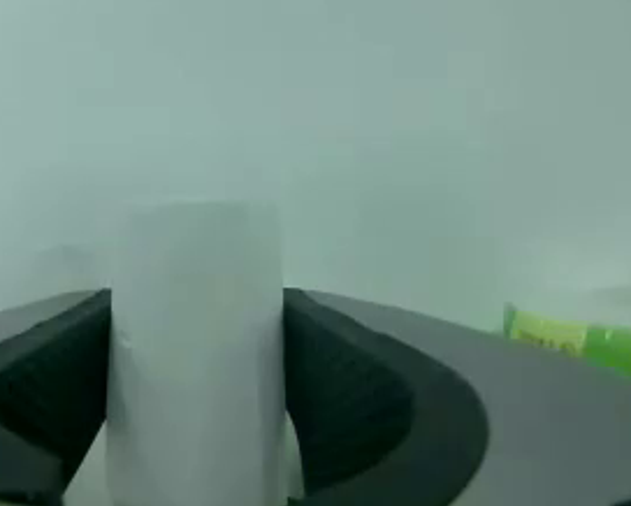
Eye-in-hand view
<question>How much distance separates the camera from the spot at column 40, row 22? (in centimetres)</question>
<answer>18.7 cm</answer>
<question>How long would a straight line from the spot at column 437, row 147 to the spot at column 40, row 22 be? (in centimetres)</question>
<answer>31.4 cm</answer>
<question>The spot at column 465, row 117 — depth? (in centimetres)</question>
<answer>12.7 cm</answer>
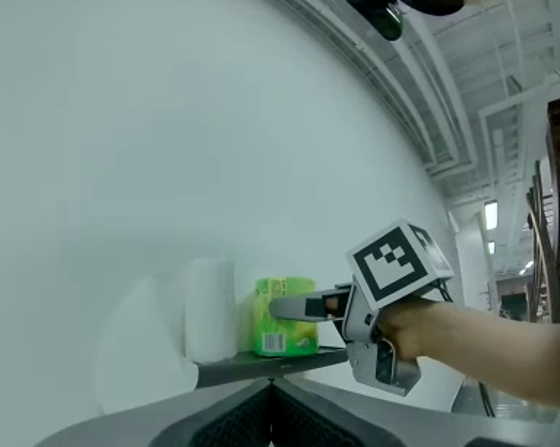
<question>How much distance separates the camera from the green-wrapped new roll at column 280, row 338? (in centimetres)</question>
<answer>24.3 cm</answer>
<question>How long would a straight line from the spot at column 190, row 129 to the green-wrapped new roll at column 280, row 338 be? (in centimetres)</question>
<answer>36.2 cm</answer>
<question>The spot at column 404, row 357 — depth? (in centimetres)</question>
<answer>18.9 cm</answer>
